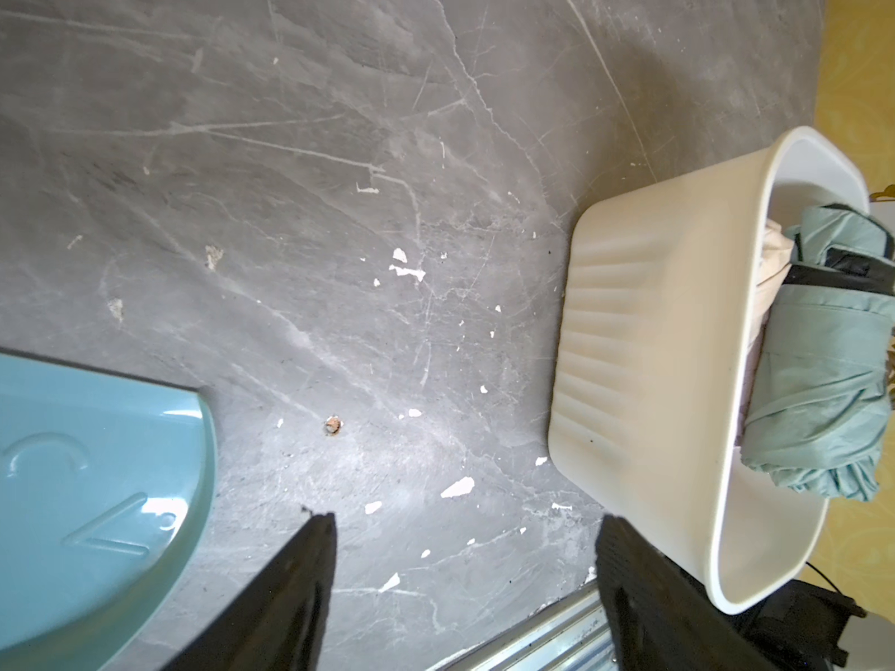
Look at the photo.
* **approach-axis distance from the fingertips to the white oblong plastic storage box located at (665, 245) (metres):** 0.150
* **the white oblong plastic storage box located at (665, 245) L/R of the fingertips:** right
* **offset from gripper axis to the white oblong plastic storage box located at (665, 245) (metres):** 0.118 to the right and 0.029 up
